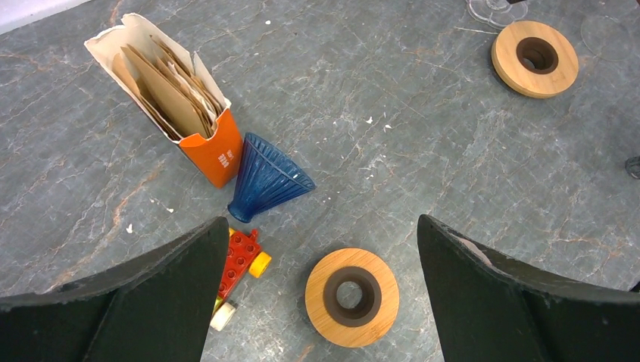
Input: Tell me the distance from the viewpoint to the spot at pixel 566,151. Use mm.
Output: I'd say 436 millimeters.
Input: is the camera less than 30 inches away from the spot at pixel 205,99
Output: Yep
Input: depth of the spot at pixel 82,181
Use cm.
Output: Roughly 38.2 centimeters.
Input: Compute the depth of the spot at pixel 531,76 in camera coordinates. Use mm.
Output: Around 436 millimeters.
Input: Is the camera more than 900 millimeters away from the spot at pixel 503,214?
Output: Nope
